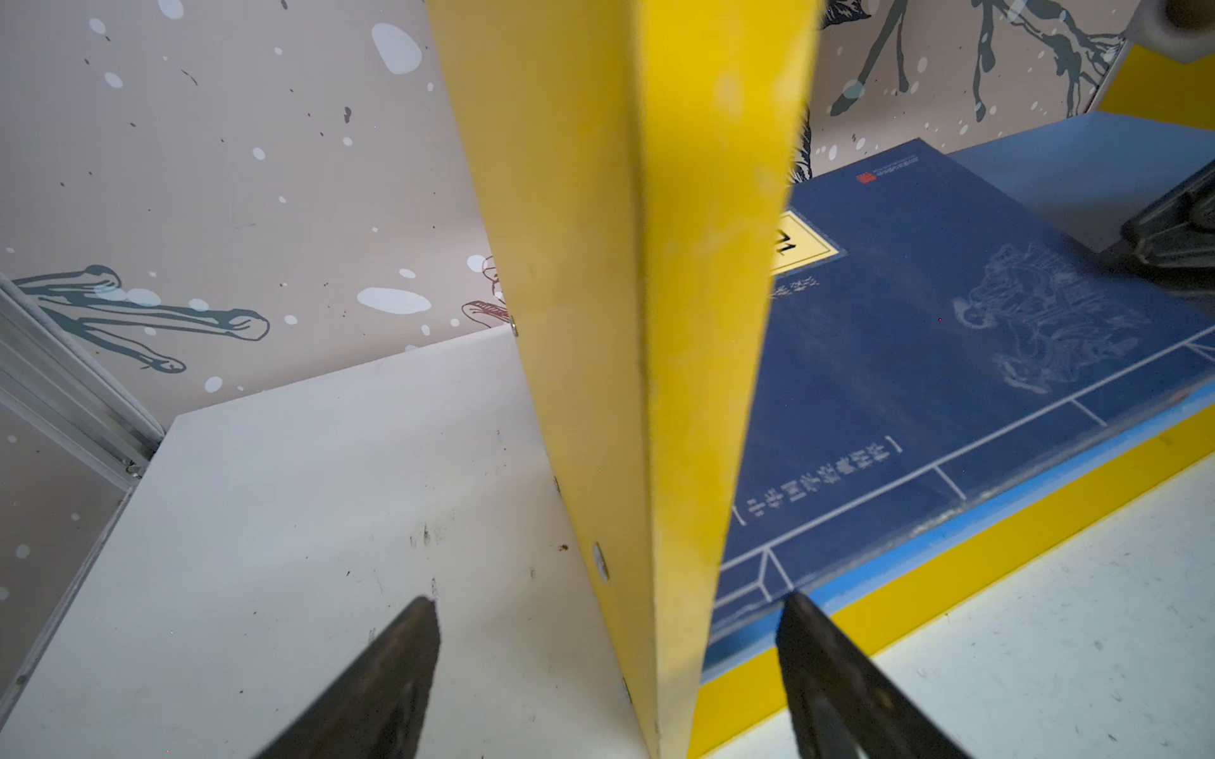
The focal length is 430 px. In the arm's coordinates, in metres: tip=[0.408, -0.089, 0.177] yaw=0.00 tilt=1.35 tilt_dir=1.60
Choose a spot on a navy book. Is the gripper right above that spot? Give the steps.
Navy book: at (959, 354)
Where the gripper would land: below the picture
Offset right in the picture ≈ 0.112 m
Offset up in the picture ≈ 0.062 m
Picture right, in the arm's axes = (cos(yaw), sin(yaw)) = (cos(0.00), sin(0.00)) = (1.000, 0.000)
Picture up, in the arm's axes = (-sin(yaw), cos(yaw)) = (0.000, 1.000)
Move = offset right × picture right + offset up × picture up = 0.112 × (1.000, 0.000) + 0.062 × (0.000, 1.000) = (0.112, 0.062) m
New position = tip + move = (0.408, -0.089) + (0.112, 0.062) = (0.520, -0.027) m
Distance to move = √(0.112² + 0.062²) = 0.128 m
Lined up (within 0.02 m)? 0.128 ≥ 0.02, so no
